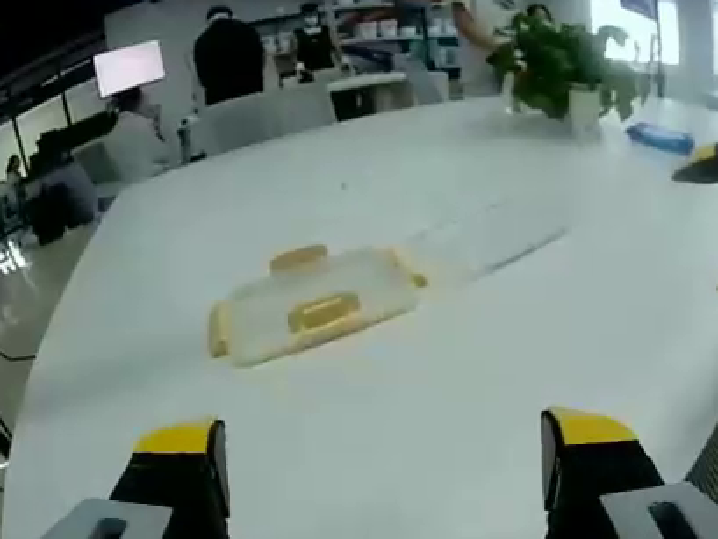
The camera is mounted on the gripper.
Prompt: the depth at point 193,9, in centimeters?
Response: It's 371.0 cm away.

Prompt: How far does the camera sit from point 631,85, in centimeters?
Response: Approximately 59.7 cm.

Prompt: If I'm looking through this camera, how far away is point 179,25, in centimeters?
Response: Maybe 370.9 cm.

Prompt: Tell me: point 522,92 or point 462,366, which is nearer the camera?
Response: It looks like point 462,366 is nearer.

Prompt: Report the point-to-point distance between point 631,85 and point 179,25. Use centimeters.
Response: 514.4 cm

